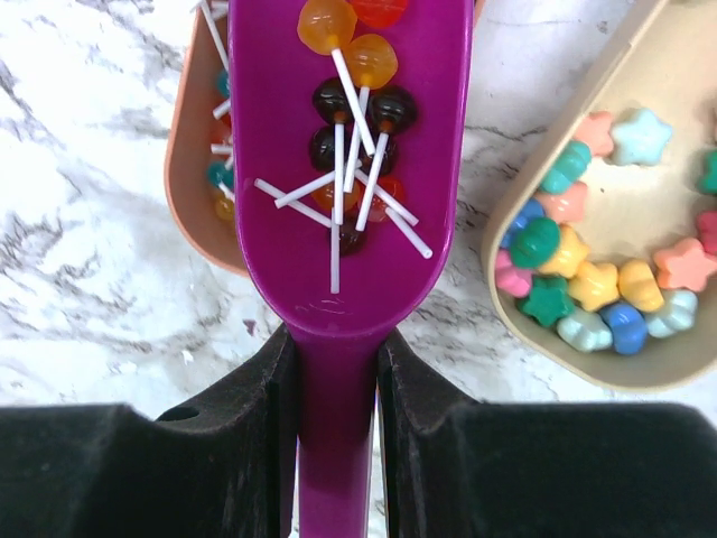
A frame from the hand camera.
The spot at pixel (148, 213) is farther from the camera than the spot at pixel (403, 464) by 16.3 cm.
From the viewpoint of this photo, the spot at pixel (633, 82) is 18.0 cm away.
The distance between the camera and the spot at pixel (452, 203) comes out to 11.2 cm.
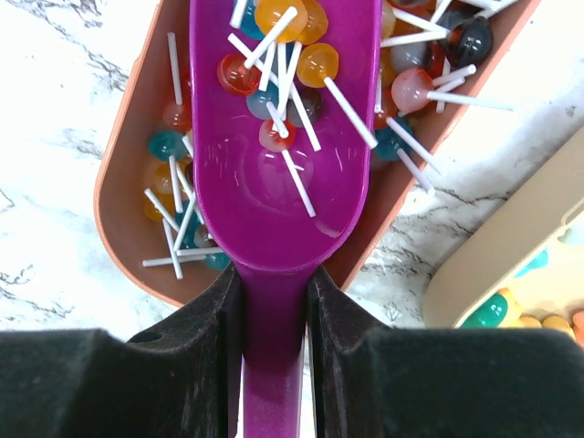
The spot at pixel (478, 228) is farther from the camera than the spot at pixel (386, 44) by 5.0 cm.
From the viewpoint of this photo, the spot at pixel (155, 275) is 15.3 cm away.
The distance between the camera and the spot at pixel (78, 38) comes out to 15.2 cm.
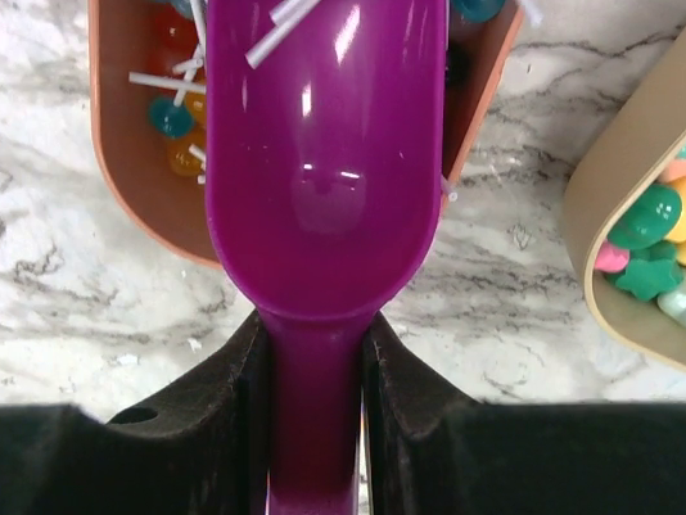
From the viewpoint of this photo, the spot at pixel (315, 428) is 12.2 cm away.
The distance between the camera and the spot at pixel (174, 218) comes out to 16.6 cm.
